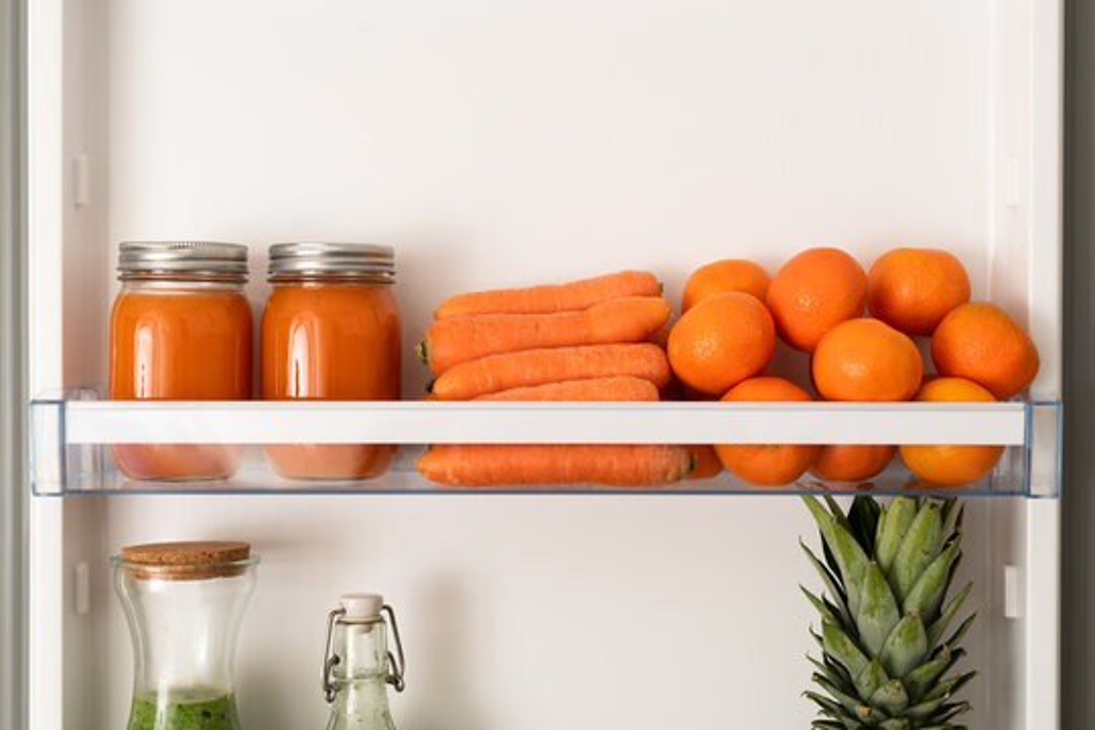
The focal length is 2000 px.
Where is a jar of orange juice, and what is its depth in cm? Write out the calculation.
Pixel: (181, 345)
Opposite edges: (177, 477), (183, 242)
Size in pixels = √((183 − 177)² + (477 − 242)²) = 235 px
Physical size ≈ 13.6 cm
Distance from the camera = focal length × physical size ÷ size in pixels = 2000 × 13.6 ÷ 235 = 115.7 cm
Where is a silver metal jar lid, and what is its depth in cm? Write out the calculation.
Pixel: (183, 260)
Opposite edges: (118, 258), (246, 262)
Size in pixels = √((246 − 118)² + (262 − 258)²) = 128 px
Physical size ≈ 7.4 cm
Distance from the camera = focal length × physical size ÷ size in pixels = 2000 × 7.4 ÷ 128 = 115.6 cm
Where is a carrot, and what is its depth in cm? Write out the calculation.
Pixel: (556, 465)
Opposite edges: (418, 465), (692, 463)
Size in pixels = √((692 − 418)² + (465 − 463)²) = 274 px
Physical size ≈ 15.5 cm
Distance from the camera = focal length × physical size ÷ size in pixels = 2000 × 15.5 ÷ 274 = 113.1 cm
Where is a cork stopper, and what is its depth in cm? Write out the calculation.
Pixel: (187, 560)
Opposite edges: (122, 562), (250, 558)
Size in pixels = √((250 − 122)² + (562 − 558)²) = 128 px
Physical size ≈ 7.4 cm
Distance from the camera = focal length × physical size ÷ size in pixels = 2000 × 7.4 ÷ 128 = 115.6 cm
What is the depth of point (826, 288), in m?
1.147
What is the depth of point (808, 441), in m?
1.102
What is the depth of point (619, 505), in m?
1.234
